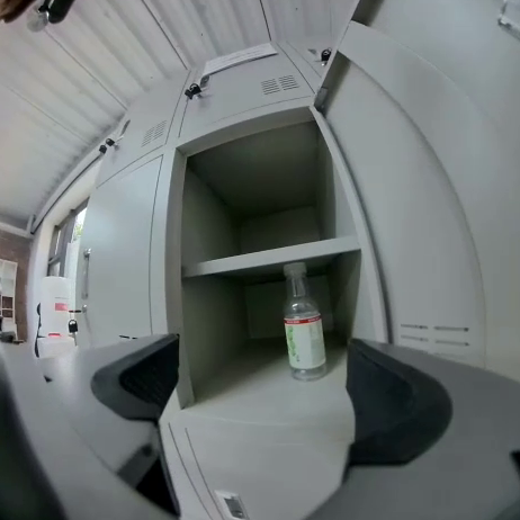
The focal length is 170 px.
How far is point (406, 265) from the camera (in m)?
0.120
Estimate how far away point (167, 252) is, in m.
0.220
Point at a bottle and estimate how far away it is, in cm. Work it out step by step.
Pixel: (303, 319)
Edge pixels: (285, 323), (320, 319)
Size in pixels = sqrt((320 - 285)^2 + (323 - 319)^2) = 35 px
Real size: about 5.6 cm
Depth = focal length * real size / size in pixels = 170 * 5.6 / 35 = 27.2 cm
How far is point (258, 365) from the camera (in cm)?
32.2
